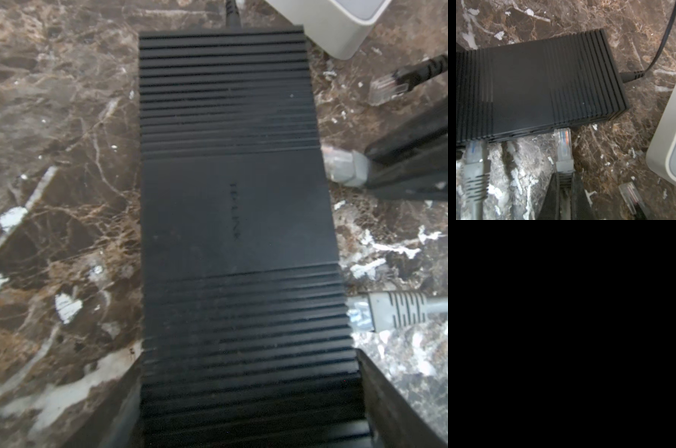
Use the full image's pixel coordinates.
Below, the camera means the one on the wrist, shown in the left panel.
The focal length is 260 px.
How far is the black ribbed switch box @ 233,198 from the tool's pointing line, up or down, in the wrist camera image, in cm? Roughly is fine.
6 up
How far back from the lens is the black ribbed switch box @ 233,198, in cm? Roughly is fine.
9
